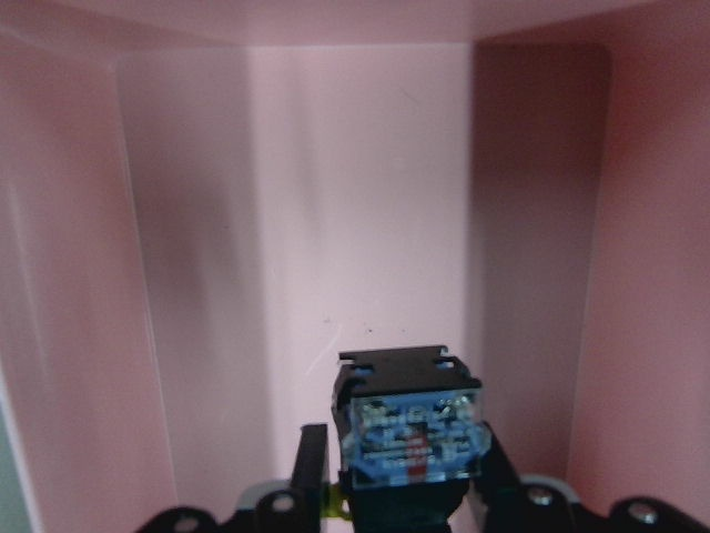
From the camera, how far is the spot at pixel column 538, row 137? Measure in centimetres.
Depth: 23.7 cm.
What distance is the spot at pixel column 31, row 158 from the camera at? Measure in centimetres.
Estimated at 16.6 cm.
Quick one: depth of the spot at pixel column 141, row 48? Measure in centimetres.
It's roughly 21.5 cm from the lens.
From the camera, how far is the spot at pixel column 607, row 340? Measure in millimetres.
248 mm.
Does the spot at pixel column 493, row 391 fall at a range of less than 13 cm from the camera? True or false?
False.
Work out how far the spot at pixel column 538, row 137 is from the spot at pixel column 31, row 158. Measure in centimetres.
Roughly 20.3 cm.
